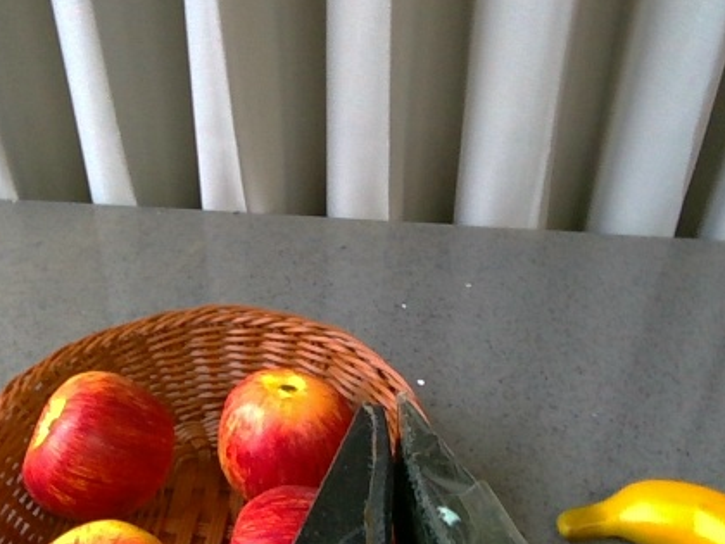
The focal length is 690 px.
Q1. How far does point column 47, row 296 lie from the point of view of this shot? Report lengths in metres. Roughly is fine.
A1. 0.57 m

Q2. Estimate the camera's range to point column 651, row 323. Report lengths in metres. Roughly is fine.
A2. 0.56 m

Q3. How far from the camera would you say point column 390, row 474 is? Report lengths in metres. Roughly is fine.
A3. 0.08 m

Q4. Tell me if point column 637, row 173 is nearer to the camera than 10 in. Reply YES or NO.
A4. NO

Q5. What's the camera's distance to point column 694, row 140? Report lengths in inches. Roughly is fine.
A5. 25 in

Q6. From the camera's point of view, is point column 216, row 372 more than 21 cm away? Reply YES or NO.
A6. YES

